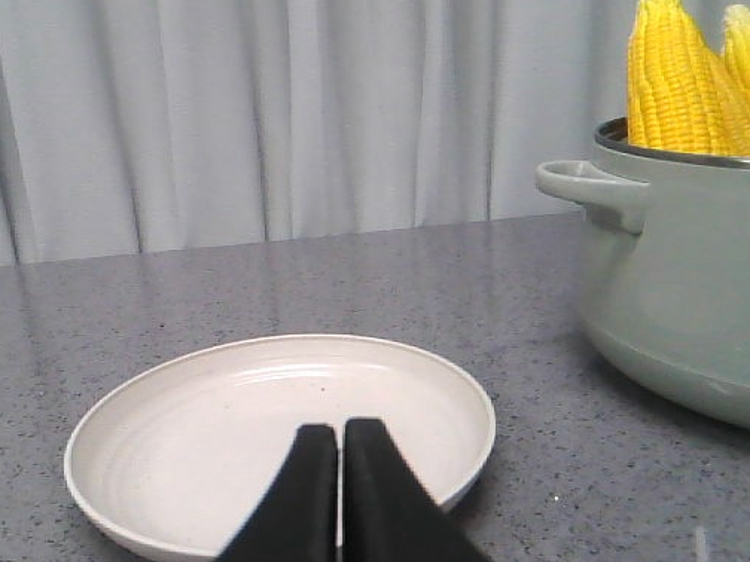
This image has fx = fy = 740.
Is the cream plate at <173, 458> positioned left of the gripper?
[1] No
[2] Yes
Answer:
2
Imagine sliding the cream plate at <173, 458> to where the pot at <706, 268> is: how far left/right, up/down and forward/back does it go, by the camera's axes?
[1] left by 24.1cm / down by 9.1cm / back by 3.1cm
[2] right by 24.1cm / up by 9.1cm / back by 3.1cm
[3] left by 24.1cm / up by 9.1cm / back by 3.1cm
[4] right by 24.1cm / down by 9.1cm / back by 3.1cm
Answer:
2
